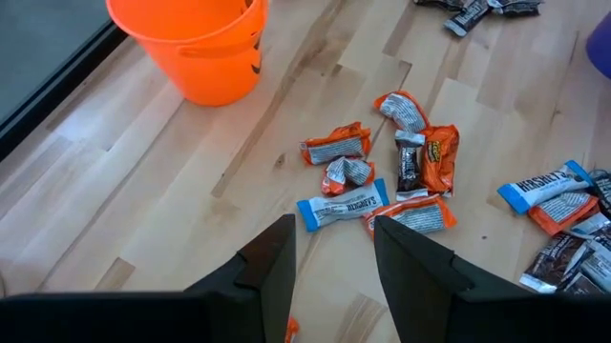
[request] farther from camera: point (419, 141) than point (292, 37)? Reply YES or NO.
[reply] NO
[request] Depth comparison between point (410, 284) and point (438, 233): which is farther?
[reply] Point (438, 233)
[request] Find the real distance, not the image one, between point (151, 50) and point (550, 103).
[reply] 44.8 cm
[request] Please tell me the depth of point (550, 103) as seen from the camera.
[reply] 37.1 cm
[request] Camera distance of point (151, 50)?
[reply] 28.3 cm
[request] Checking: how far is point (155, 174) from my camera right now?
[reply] 33.5 cm
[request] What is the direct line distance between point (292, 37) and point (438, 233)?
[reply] 30.5 cm
